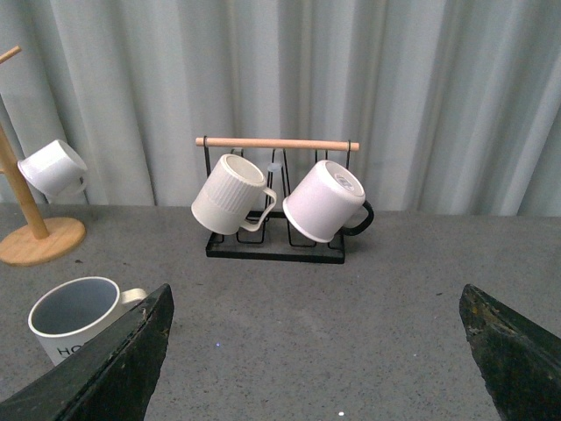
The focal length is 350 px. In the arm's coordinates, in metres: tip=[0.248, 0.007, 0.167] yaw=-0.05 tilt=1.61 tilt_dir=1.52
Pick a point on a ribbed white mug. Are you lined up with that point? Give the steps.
Ribbed white mug: pixel (237, 183)
Spot straight below the gripper: below the image
Error right in the image: about -0.073 m
Error up in the image: about 0.368 m
Image right, in the arm's axes = (cos(yaw), sin(yaw)) = (cos(-0.05), sin(-0.05)) = (0.999, -0.050)
Image up, in the arm's axes = (-sin(yaw), cos(yaw)) = (0.050, 0.999)
Move = error right * image right + error up * image up = -0.073 * (0.999, -0.050) + 0.368 * (0.050, 0.999) = (-0.055, 0.371) m
Goal = tip + move = (0.248, 0.007) + (-0.055, 0.371) = (0.193, 0.378) m
Length of the move = sqrt((-0.055)^2 + 0.371^2) = 0.375 m
Lined up (within 0.02 m)? 0.375 >= 0.02, so no
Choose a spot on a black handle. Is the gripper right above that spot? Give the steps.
Black handle: pixel (347, 231)
Spot straight below the gripper: below the image
Error right in the image: about 0.087 m
Error up in the image: about 0.387 m
Image right, in the arm's axes = (cos(yaw), sin(yaw)) = (cos(-0.05), sin(-0.05)) = (0.999, -0.050)
Image up, in the arm's axes = (-sin(yaw), cos(yaw)) = (0.050, 0.999)
Move = error right * image right + error up * image up = 0.087 * (0.999, -0.050) + 0.387 * (0.050, 0.999) = (0.106, 0.382) m
Goal = tip + move = (0.248, 0.007) + (0.106, 0.382) = (0.354, 0.389) m
Length of the move = sqrt(0.106^2 + 0.382^2) = 0.396 m
Lined up (within 0.02 m)? 0.396 >= 0.02, so no
